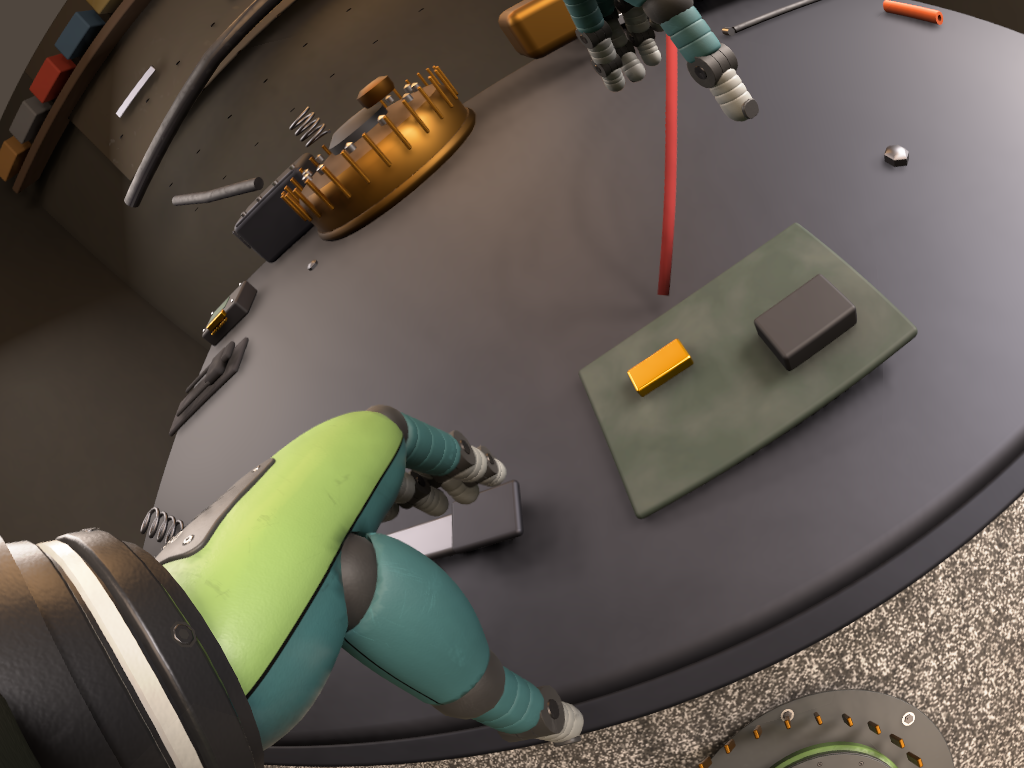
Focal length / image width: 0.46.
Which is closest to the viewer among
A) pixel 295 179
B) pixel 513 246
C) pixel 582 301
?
pixel 582 301

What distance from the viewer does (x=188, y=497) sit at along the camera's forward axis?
720mm

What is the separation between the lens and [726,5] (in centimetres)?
75.1

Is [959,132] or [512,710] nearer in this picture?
[512,710]

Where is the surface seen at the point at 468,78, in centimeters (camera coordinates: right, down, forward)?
(-18.5, -129.7, 171.1)

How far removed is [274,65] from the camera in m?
1.476

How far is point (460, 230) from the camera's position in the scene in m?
0.669

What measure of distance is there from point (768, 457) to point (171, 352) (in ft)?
8.917

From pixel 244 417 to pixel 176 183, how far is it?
1765 millimetres

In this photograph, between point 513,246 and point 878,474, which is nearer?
point 878,474

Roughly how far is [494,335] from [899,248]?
38.6cm

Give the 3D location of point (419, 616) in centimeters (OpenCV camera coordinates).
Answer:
(-1.9, 4.8, 8.9)

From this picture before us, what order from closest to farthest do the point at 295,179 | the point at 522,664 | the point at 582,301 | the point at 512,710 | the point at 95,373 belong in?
the point at 512,710
the point at 522,664
the point at 582,301
the point at 295,179
the point at 95,373

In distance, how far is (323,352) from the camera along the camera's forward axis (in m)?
0.692

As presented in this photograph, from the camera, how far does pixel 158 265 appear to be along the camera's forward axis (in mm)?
1933

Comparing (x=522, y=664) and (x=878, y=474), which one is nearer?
(x=878, y=474)

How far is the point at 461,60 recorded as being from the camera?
5.410ft

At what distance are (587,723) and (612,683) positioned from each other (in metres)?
0.029

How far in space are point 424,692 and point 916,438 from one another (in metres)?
0.288

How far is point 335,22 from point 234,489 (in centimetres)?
209.1

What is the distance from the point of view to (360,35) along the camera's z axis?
148.5 centimetres

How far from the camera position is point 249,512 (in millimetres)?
80

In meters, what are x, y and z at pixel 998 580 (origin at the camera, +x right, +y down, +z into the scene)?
(0.963, 0.389, 0.515)
